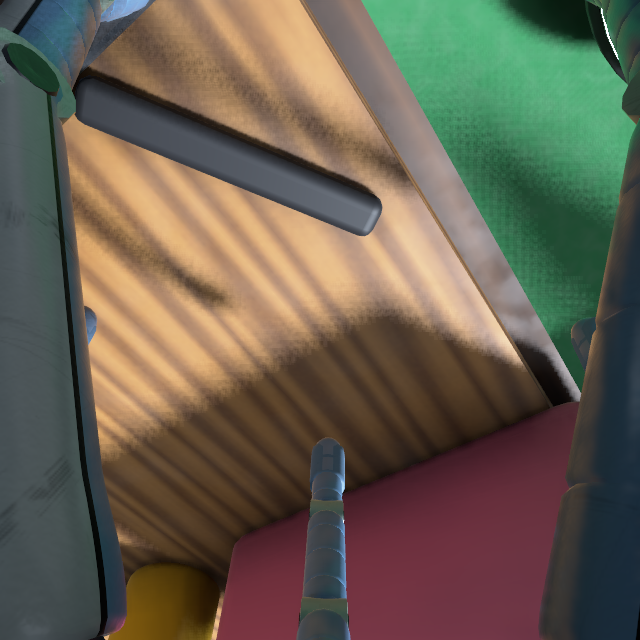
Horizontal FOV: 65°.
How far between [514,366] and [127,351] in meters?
0.23

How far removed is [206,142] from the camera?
21.3 cm

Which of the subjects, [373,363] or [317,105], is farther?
[373,363]

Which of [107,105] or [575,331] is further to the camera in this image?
[107,105]

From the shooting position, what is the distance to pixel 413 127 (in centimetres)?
25.0

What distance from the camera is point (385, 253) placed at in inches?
10.09

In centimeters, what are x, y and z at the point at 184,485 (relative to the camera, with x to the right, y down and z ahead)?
(-9.9, 12.1, 36.7)

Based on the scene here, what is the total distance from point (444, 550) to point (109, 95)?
28.2 cm

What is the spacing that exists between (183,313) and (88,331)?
9.9cm

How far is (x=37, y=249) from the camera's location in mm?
52

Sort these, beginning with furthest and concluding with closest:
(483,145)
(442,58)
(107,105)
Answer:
(483,145) > (442,58) > (107,105)

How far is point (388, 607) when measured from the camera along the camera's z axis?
0.916 feet

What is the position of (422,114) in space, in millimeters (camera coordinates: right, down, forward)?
(50, -101, 246)

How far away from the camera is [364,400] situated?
0.31 metres

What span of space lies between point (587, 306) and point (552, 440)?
987mm

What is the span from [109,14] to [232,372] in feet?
0.72

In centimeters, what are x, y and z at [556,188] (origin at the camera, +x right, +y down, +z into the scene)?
(46.9, -26.1, 99.8)

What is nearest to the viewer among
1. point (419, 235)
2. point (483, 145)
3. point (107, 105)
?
point (107, 105)

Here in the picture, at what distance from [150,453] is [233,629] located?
129mm

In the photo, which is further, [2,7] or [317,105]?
[317,105]

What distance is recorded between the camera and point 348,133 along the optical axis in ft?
0.73

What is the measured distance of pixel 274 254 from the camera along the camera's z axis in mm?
259

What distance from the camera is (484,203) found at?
1021 millimetres
